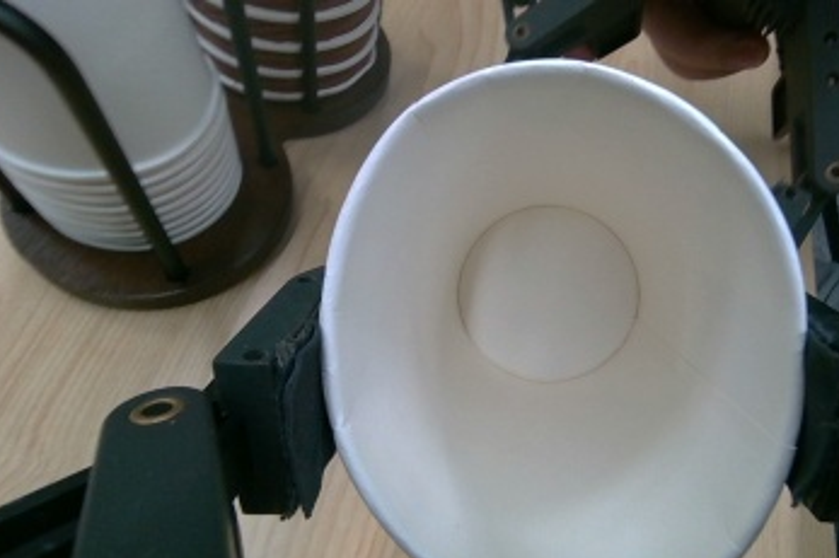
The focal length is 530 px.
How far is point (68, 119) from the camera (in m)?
0.15
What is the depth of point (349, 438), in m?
0.08
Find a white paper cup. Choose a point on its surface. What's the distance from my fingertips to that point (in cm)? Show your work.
Where the fingertips would meet: pixel (523, 324), depth ~ 11.4 cm
White paper cup: pixel (562, 365), depth ~ 12.5 cm
Ahead = object depth - fingertip depth = 12.5 - 11.4 = 1.1 cm
Right of the fingertips ~ 1.0 cm
Down from the fingertips ~ 1.1 cm
Total distance = sqrt(ahead**2 + right**2 + down**2) = sqrt(1.1**2 + 1.0**2 + 1.1**2) = 1.8 cm
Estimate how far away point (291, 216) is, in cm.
23.7
